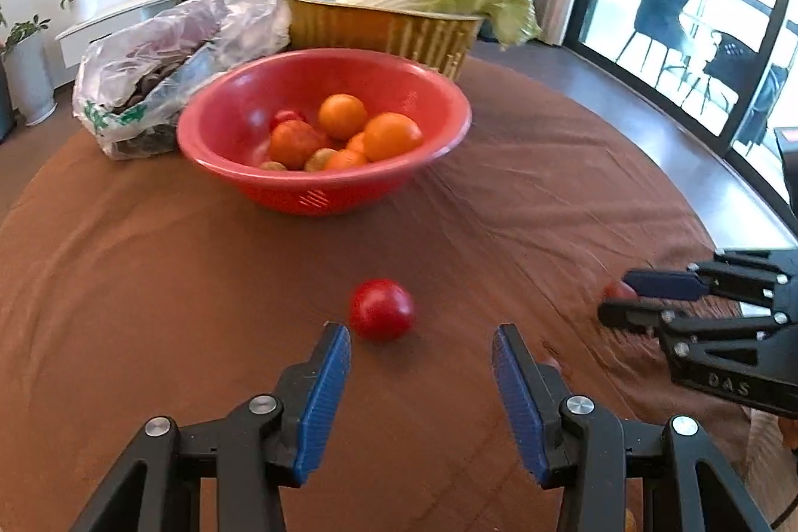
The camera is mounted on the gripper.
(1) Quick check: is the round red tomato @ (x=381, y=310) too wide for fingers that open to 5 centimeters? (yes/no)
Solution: No.
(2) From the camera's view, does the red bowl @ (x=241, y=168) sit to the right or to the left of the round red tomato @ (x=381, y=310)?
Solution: Left.
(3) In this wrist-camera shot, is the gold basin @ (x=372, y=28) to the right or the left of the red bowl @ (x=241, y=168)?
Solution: Right.
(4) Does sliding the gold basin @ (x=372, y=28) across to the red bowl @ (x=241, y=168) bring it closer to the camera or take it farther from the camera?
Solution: Closer.
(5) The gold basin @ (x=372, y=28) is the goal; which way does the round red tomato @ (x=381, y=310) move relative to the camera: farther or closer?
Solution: Farther.
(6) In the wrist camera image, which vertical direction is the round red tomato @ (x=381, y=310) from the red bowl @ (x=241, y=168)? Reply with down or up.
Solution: Down.
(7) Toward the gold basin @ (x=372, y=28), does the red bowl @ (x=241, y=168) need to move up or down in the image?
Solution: Up.
